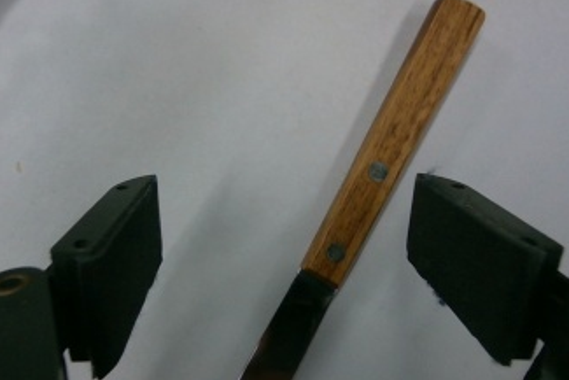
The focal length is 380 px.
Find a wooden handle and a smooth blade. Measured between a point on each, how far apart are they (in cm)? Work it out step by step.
Wooden handle: at (393, 140), depth ≈ 11.7 cm
Smooth blade: at (282, 333), depth ≈ 11.3 cm
Offset across the image ≈ 6.7 cm
Depth offset = 11.7 - 11.3 = 0.4 cm
Distance = √(offset across the image² + depth offset²) = √(6.7² + 0.4²) = 6.7 cm
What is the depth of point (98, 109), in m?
0.134
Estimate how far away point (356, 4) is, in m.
0.134
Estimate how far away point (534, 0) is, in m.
0.130
